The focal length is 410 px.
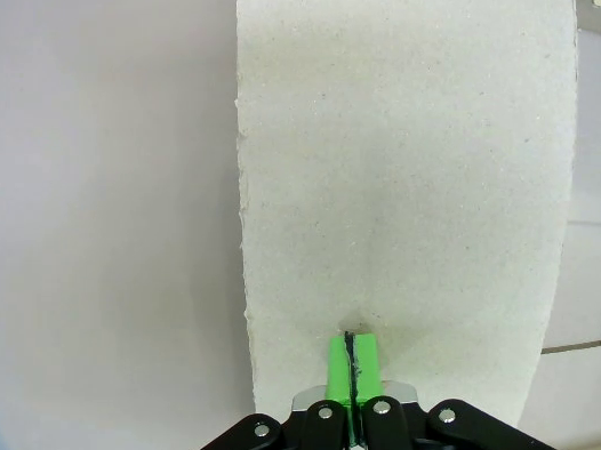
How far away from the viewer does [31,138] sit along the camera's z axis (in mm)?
253

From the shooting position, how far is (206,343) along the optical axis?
11.04 inches

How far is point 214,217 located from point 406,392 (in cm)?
17.5

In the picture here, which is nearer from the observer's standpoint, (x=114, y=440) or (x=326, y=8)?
(x=326, y=8)

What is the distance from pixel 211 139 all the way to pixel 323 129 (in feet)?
0.430

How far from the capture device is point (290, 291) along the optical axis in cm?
14.3

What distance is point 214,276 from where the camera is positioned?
0.872ft

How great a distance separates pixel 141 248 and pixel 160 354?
84 millimetres

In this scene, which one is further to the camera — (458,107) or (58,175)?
(58,175)

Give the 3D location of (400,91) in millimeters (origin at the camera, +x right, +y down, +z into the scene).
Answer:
(31, -42, 122)

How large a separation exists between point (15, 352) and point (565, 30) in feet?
1.464

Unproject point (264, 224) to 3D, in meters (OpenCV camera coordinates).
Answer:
(-0.012, 0.000, 0.137)

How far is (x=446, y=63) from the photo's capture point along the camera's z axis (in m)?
0.118

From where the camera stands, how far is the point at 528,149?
0.122m

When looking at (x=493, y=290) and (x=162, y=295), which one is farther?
(x=162, y=295)

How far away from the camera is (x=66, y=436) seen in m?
0.332

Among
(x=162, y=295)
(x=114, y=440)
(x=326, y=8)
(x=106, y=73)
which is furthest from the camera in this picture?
(x=114, y=440)

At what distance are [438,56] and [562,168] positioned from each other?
2.28 inches

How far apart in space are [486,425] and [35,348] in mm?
360

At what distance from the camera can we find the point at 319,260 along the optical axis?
0.456ft

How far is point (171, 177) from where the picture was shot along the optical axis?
0.821ft

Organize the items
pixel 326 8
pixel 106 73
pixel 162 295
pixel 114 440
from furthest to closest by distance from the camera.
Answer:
1. pixel 114 440
2. pixel 162 295
3. pixel 106 73
4. pixel 326 8

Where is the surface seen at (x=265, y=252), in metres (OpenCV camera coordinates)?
(-0.012, 0.009, 0.140)
